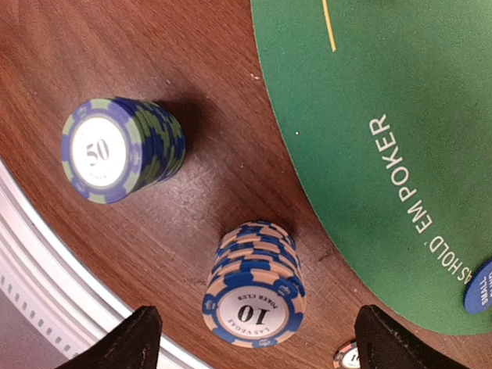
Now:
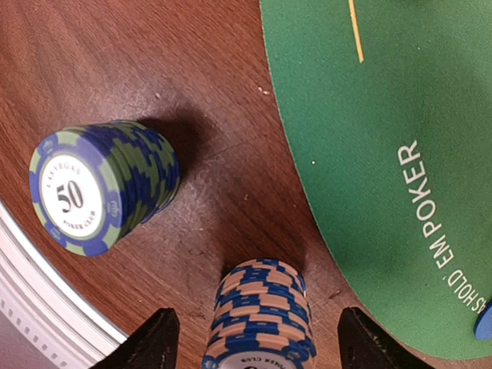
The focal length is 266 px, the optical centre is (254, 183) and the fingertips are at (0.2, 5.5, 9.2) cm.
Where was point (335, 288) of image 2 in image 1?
[323, 250]
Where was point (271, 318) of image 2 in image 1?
[263, 257]
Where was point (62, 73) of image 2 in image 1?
[84, 65]
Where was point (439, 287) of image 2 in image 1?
[421, 252]
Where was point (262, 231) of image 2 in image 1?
[255, 194]
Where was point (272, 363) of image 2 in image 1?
[265, 301]
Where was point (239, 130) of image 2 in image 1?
[235, 109]
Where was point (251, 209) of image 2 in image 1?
[246, 175]
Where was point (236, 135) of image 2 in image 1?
[233, 113]
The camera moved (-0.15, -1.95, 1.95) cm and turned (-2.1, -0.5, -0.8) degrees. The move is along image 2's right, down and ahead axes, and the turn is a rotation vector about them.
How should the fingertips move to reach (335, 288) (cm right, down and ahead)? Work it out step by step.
Match in image 1: (323, 250)
Lens distortion: too large to triangulate
Estimated depth: about 11.8 cm
Right of the camera: about 3.9 cm
Down from the camera: about 5.1 cm
Offset = (right, down, depth) - fingertips = (3.9, 5.1, 11.8) - (0.2, 5.5, 9.2) = (3.7, -0.4, 2.6) cm
Would the fingertips close on that exact spot? no
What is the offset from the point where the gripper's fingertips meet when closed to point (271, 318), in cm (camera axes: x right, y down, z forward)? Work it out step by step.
Match in image 1: (263, 257)
Lens distortion: too large to triangulate
Estimated depth: about 7.9 cm
Right of the camera: about 0.6 cm
Down from the camera: about 4.4 cm
Offset = (right, down, depth) - fingertips = (0.6, 4.4, 7.9) - (0.2, 5.5, 9.2) = (0.4, -1.1, -1.3) cm
Would the fingertips close on that exact spot? maybe
